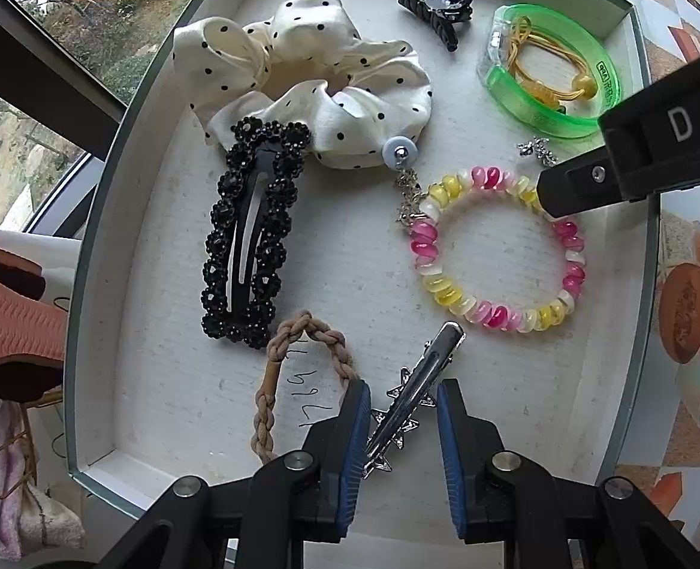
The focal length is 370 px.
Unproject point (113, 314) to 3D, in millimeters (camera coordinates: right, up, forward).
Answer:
(-107, -12, 141)

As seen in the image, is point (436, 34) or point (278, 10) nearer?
point (278, 10)

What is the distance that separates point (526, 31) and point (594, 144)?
6.9cm

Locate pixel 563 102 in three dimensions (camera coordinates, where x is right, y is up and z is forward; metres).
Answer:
(0.098, 0.089, 0.138)

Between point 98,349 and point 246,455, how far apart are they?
0.261 ft

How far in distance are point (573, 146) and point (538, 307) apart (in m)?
0.08

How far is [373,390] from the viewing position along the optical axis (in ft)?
0.44

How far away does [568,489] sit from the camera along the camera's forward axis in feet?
0.20

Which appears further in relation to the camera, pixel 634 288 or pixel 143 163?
pixel 143 163

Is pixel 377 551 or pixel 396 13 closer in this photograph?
pixel 377 551

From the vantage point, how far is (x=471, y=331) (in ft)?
0.44

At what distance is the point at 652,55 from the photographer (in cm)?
14.5

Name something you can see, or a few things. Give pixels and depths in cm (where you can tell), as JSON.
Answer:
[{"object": "silver star clip", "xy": [418, 371], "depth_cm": 12.6}, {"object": "pink-and-yellow spiral tie", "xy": [499, 252]}, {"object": "green bangle", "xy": [538, 110]}, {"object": "black beaded clip", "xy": [253, 234], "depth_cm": 12.3}, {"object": "polka-dot scrunchie", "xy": [304, 78], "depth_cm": 13.2}, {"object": "white-lined tray", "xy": [119, 258], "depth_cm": 13.9}]

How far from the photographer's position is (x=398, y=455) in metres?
0.13

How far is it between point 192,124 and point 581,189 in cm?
16.5

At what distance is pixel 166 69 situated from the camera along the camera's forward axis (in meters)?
0.13

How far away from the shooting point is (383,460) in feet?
0.43

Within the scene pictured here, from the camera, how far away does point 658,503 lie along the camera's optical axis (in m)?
0.12
